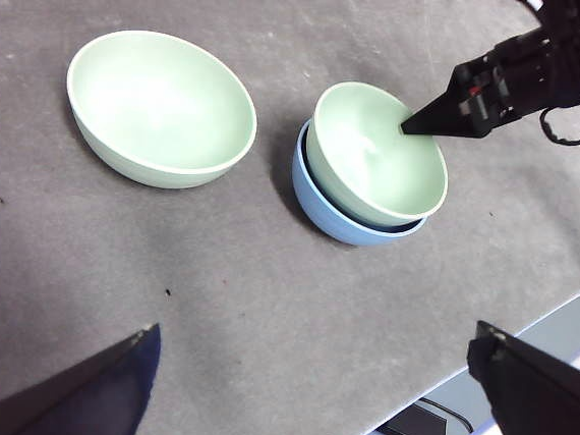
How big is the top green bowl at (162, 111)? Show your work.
Actual size ~ 13.7 cm
Opposite edges: (93, 41), (224, 172)
Apparent size = sqrt((224 - 93)**2 + (172 - 41)**2) = 185 px
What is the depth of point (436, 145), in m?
0.441
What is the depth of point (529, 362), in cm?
10.5
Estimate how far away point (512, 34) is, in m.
0.872
